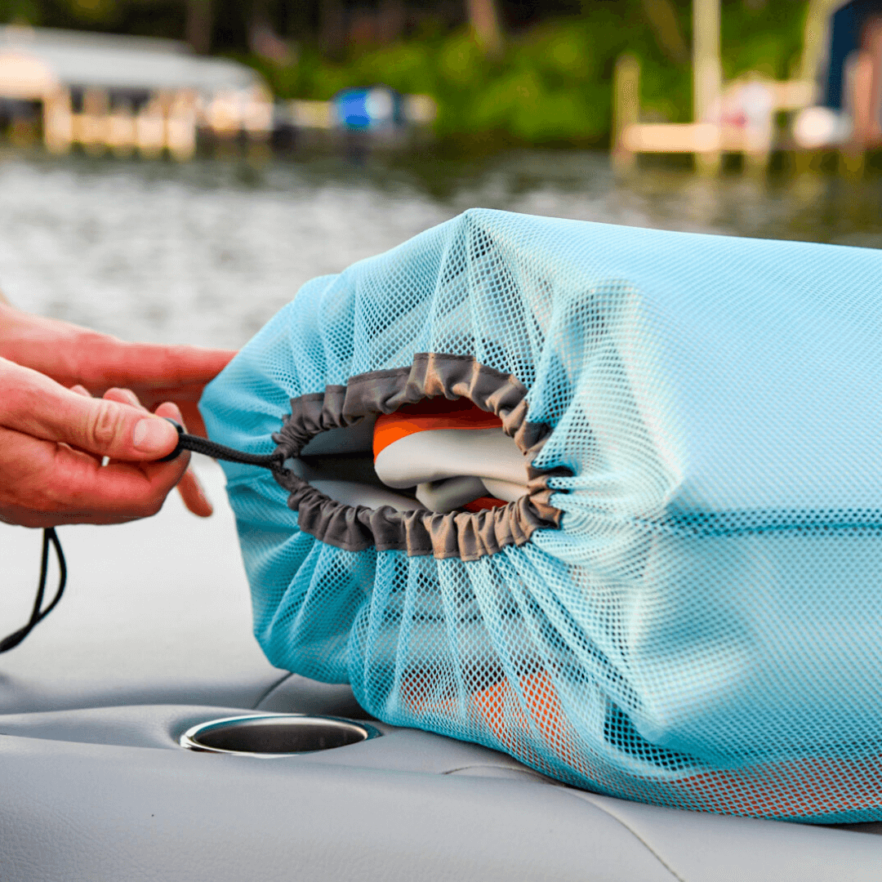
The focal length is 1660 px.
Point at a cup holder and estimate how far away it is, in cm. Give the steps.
Pixel: (275, 735)
Edge pixels: (182, 738), (379, 731)
Size in pixels = √((379 − 182)² + (738 − 731)²) = 197 px
Real size ≈ 9.6 cm
Depth = focal length × real size ÷ size in pixels = 1660 × 9.6 ÷ 197 = 80.9 cm
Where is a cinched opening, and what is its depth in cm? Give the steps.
Pixel: (419, 461)
Edge pixels: (276, 453), (567, 472)
Size in pixels = √((567 − 276)² + (472 − 453)²) = 292 px
Real size ≈ 13.6 cm
Depth = focal length × real size ÷ size in pixels = 1660 × 13.6 ÷ 292 = 77.3 cm
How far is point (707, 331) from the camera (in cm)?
65.7
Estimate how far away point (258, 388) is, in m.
0.870
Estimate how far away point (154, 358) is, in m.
1.007
